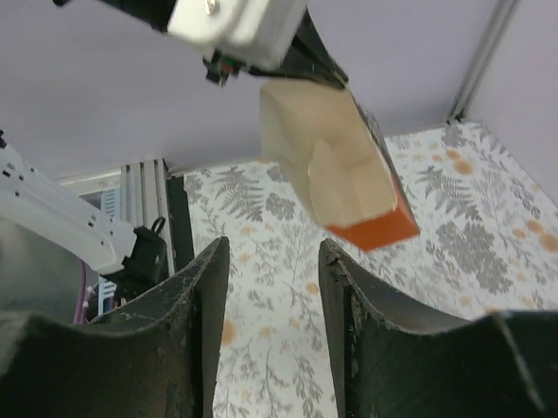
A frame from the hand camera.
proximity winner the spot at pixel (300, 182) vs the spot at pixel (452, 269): spot at pixel (300, 182)
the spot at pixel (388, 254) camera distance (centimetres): 66
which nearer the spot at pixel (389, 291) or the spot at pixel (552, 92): spot at pixel (389, 291)
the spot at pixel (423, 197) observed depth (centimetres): 74
